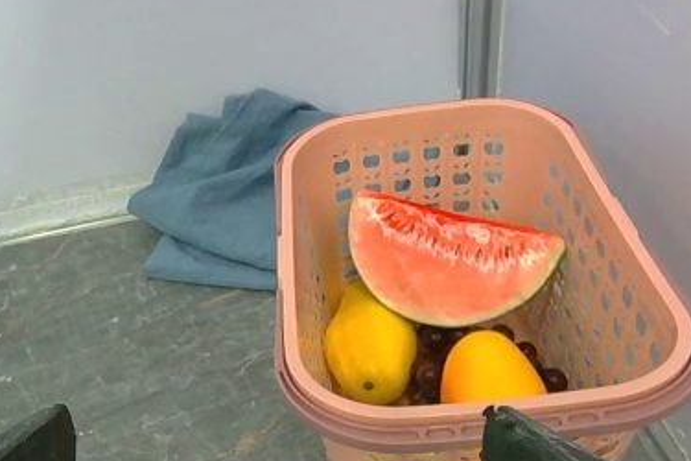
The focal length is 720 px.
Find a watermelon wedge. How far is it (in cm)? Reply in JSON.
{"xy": [445, 268], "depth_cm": 49.7}
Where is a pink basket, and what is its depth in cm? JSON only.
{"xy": [491, 157], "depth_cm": 51.9}
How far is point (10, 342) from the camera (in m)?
0.66
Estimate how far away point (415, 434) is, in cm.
30.8
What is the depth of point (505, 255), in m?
0.48
